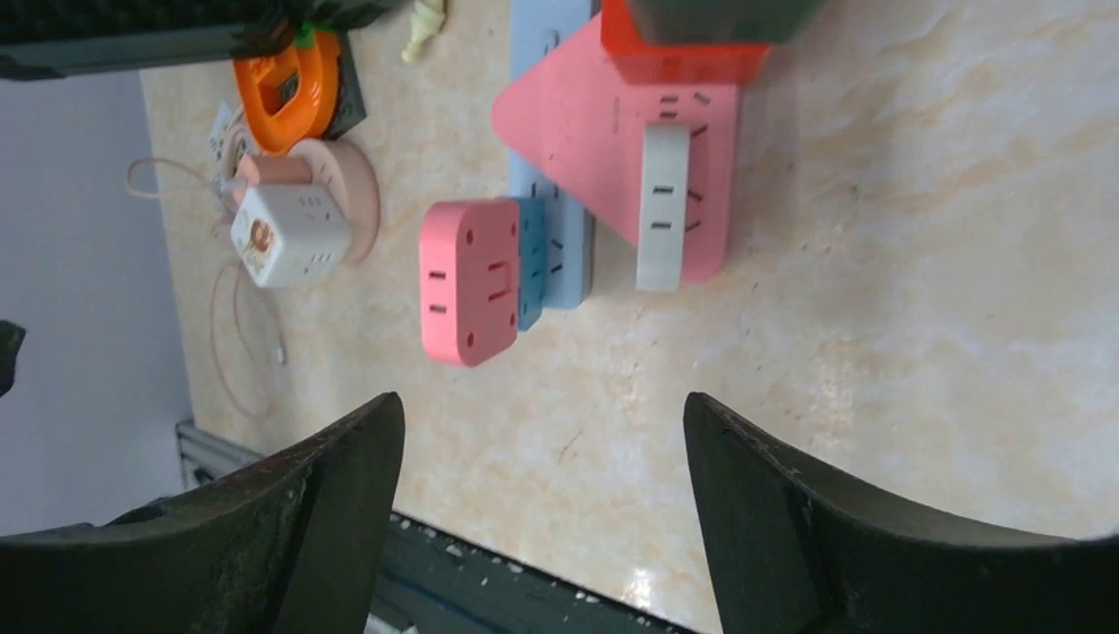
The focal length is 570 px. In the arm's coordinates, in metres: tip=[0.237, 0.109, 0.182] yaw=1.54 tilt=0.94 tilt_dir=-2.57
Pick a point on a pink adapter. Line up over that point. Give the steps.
Pink adapter: pixel (467, 231)
Going straight down, the gripper lands at: (757, 326)
Error right in the image ≈ -0.067 m
Error up in the image ≈ 0.044 m
Image right, in the arm's axes = (cos(yaw), sin(yaw)) = (cos(1.54), sin(1.54)) = (0.031, 1.000)
Image up, in the arm's axes = (-sin(yaw), cos(yaw)) = (-1.000, 0.031)
Move = error right · image right + error up · image up = -0.067 · (0.031, 1.000) + 0.044 · (-1.000, 0.031) = (-0.046, -0.066) m
Target = tip + move = (0.237, 0.109) + (-0.046, -0.066) = (0.191, 0.043) m
Length of the move = √((-0.046)² + (-0.066)²) = 0.080 m
Already lined up (within 0.02 m)? 0.080 ≥ 0.02, so no
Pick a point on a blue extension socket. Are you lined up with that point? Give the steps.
Blue extension socket: pixel (569, 271)
Going straight down, the gripper lands at: (757, 326)
Error right in the image ≈ -0.095 m
Error up in the image ≈ 0.025 m
Image right, in the arm's axes = (cos(yaw), sin(yaw)) = (cos(1.54), sin(1.54)) = (0.031, 1.000)
Image up, in the arm's axes = (-sin(yaw), cos(yaw)) = (-1.000, 0.031)
Move = error right · image right + error up · image up = -0.095 · (0.031, 1.000) + 0.025 · (-1.000, 0.031) = (-0.028, -0.094) m
Target = tip + move = (0.237, 0.109) + (-0.028, -0.094) = (0.209, 0.015) m
Length of the move = √((-0.028)² + (-0.094)²) = 0.098 m
Lined up (within 0.02 m)? 0.098 ≥ 0.02, so no
